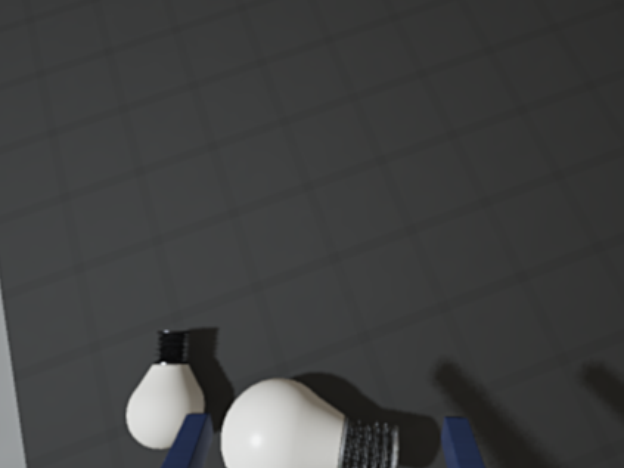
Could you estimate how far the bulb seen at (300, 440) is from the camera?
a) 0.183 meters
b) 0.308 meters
a)
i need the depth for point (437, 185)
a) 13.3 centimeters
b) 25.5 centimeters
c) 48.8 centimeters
b)
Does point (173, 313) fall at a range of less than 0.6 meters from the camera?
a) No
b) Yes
b)
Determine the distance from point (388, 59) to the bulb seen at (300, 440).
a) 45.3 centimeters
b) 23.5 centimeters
b)
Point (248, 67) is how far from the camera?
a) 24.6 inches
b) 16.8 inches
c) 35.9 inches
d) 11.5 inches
d)
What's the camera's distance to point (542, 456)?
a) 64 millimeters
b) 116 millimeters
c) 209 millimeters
c)
